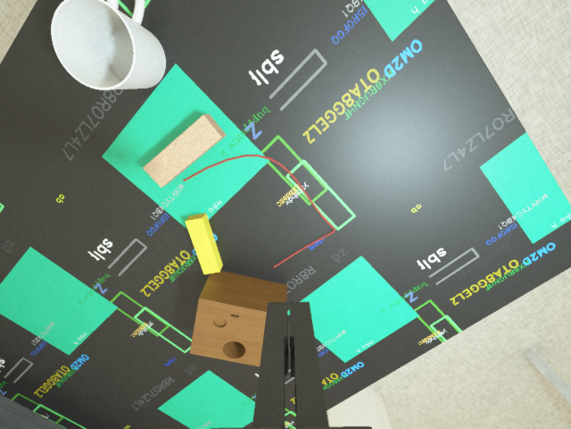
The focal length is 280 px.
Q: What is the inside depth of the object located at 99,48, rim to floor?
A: approximately 8.2cm
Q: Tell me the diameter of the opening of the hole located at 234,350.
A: approximately 3.7cm
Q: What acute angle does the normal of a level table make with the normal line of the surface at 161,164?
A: approximately 0°
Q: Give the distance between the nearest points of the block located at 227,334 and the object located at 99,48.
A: approximately 28.5cm
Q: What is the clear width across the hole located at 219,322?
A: approximately 2.1cm
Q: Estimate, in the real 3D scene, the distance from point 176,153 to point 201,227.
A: approximately 11.6cm
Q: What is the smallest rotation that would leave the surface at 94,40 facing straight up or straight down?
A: approximately 86°
